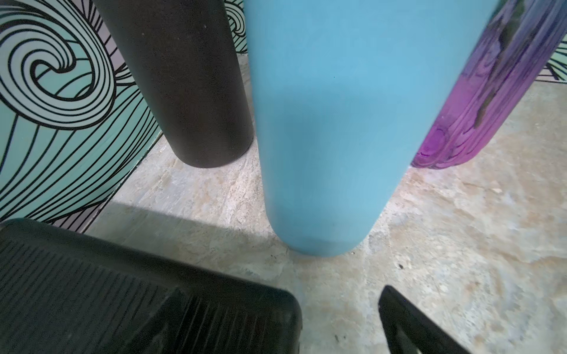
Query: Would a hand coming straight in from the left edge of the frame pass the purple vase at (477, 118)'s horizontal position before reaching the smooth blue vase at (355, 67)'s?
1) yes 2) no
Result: 2
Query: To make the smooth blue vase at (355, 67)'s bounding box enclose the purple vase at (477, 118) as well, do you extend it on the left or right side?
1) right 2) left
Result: 1
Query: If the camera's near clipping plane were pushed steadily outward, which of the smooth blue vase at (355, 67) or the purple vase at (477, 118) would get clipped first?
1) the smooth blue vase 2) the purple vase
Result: 1
